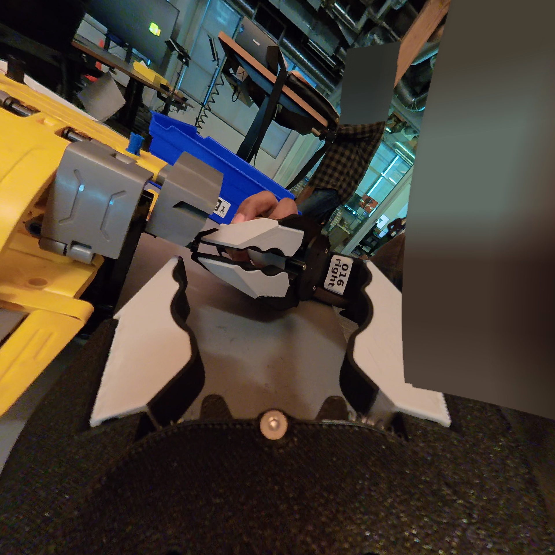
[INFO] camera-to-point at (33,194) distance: 0.072 metres
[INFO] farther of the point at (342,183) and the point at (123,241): the point at (342,183)
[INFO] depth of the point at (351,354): 0.073 metres
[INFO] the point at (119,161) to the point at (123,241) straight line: 0.030 metres
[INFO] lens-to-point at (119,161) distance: 0.088 metres
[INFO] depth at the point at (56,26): 1.334 metres
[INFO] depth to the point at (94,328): 0.140 metres
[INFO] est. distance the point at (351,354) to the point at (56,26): 2.322 metres
